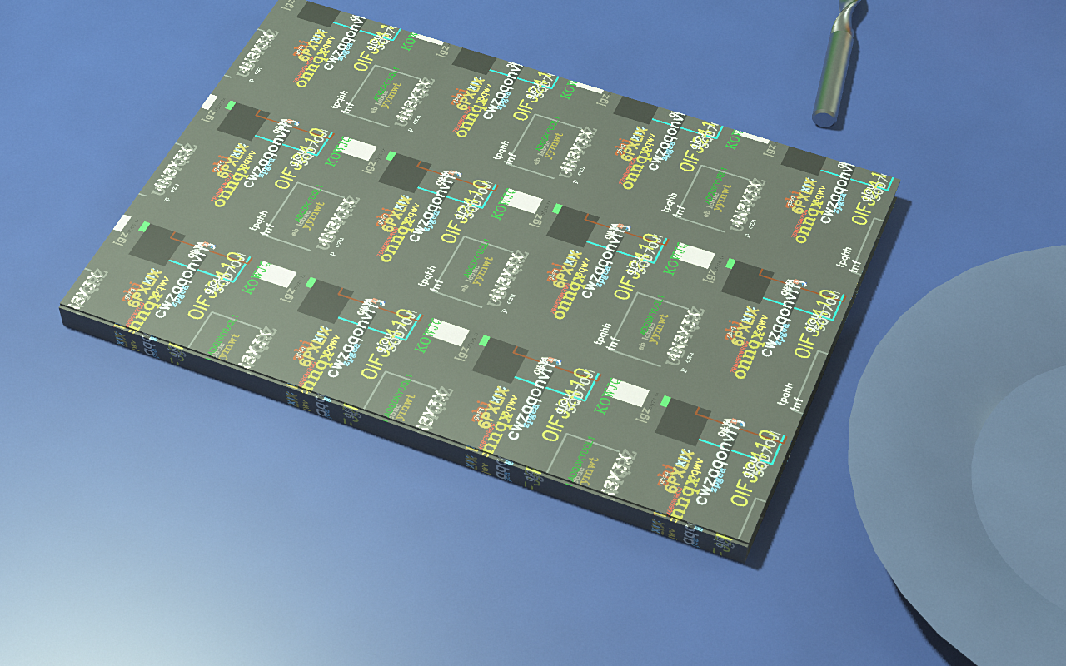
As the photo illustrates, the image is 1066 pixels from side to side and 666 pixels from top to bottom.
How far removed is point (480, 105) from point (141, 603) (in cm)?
21.8

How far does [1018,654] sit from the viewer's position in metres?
0.60

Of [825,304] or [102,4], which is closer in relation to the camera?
[825,304]

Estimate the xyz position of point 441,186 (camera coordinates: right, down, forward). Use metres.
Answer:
(-0.031, -0.049, 0.714)

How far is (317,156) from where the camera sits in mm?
722

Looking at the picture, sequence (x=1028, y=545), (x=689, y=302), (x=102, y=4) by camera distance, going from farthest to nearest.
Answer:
1. (x=102, y=4)
2. (x=689, y=302)
3. (x=1028, y=545)

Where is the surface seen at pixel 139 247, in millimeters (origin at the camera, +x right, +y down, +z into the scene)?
(-128, -28, 695)

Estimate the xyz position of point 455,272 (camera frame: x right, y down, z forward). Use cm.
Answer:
(-2.5, -2.0, 69.0)

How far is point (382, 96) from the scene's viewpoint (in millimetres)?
740

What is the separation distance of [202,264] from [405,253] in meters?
0.07

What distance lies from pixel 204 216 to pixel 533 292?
11.3 centimetres

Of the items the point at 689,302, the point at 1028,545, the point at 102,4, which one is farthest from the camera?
the point at 102,4

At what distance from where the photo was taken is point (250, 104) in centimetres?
73.7

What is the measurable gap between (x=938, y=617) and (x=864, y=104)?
22.1 cm

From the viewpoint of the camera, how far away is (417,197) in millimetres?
711

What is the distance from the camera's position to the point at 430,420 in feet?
2.14

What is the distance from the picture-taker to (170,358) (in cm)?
67.7

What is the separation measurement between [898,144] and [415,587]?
243mm

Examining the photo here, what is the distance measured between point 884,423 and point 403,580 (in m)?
0.15

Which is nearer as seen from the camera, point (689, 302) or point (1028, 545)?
point (1028, 545)

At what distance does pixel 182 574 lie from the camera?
2.064ft

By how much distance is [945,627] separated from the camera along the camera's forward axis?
602 mm
